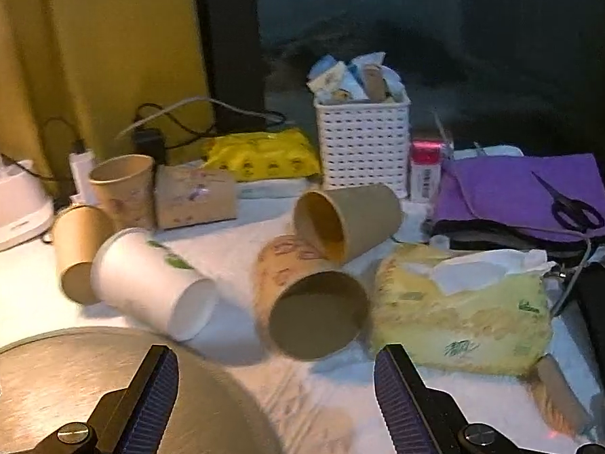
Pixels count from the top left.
After rotating the photo 90 degrees counterclockwise, is the yellow tissue pack seen at (494, 330) lower or higher than the brown cup seen at (309, 308)?
Answer:
Higher
When the yellow tissue pack seen at (494, 330) is pulled away from the white cup seen at (140, 274), which side of the yellow tissue pack seen at (494, 330) goes first, left or right?
Answer:
Right
